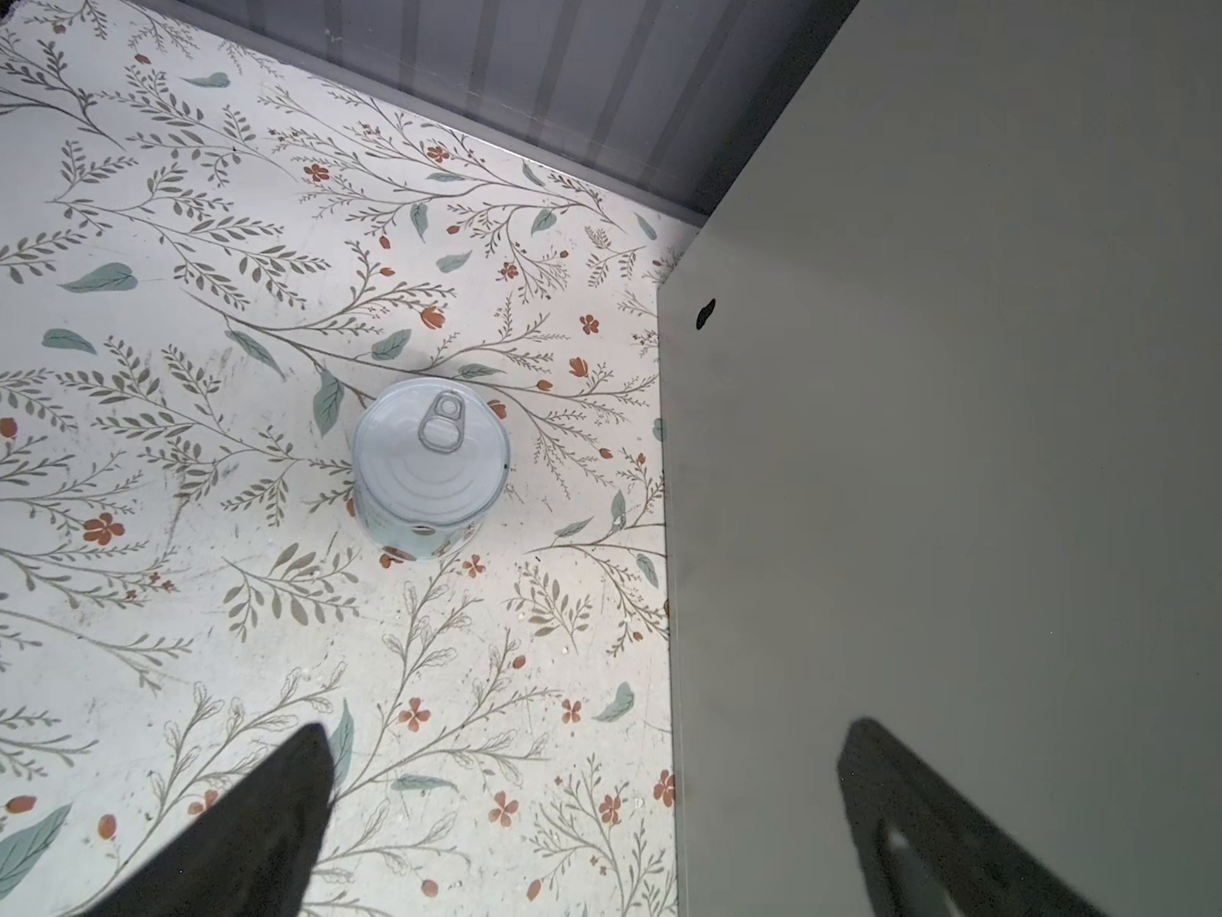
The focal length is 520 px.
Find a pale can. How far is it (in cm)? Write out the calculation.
Position in the image: (430, 463)
Edge pixels: (371, 407), (478, 522)
Apparent size = sqrt((478 - 371)^2 + (522 - 407)^2) = 157 px
Physical size ≈ 7.3 cm
Depth = focal length * physical size / apparent size = 520 * 7.3 / 157 = 24.2 cm
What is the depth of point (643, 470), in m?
0.368
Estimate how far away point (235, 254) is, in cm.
31.8
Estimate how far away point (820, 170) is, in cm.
26.7
